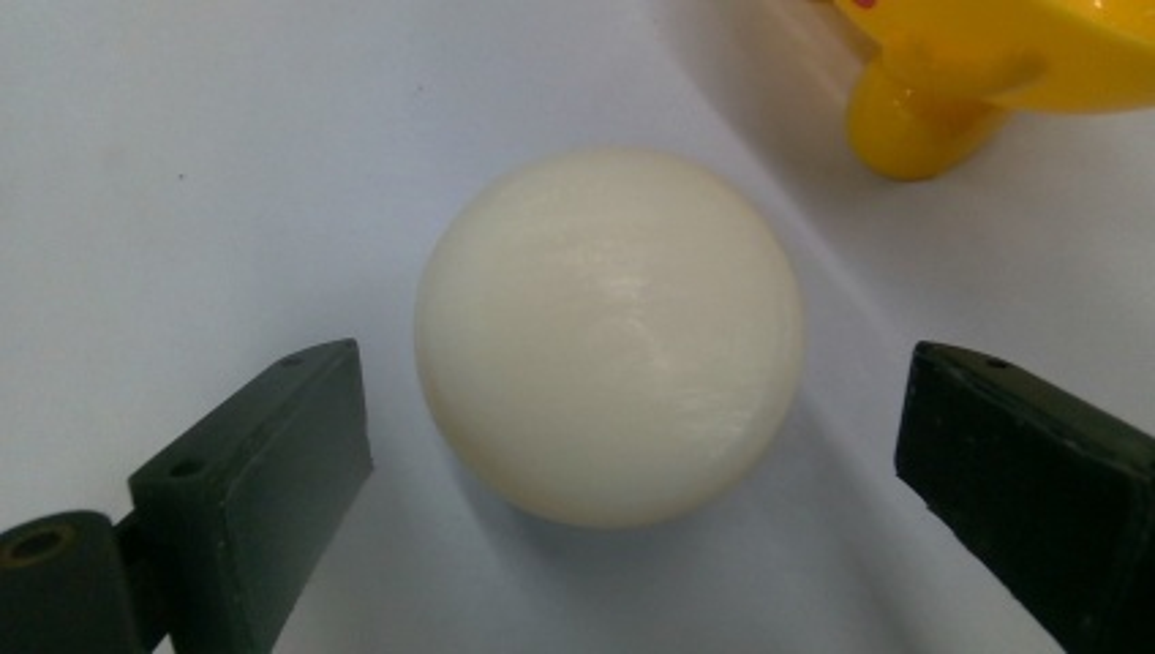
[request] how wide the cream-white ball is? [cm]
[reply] 6.2 centimeters
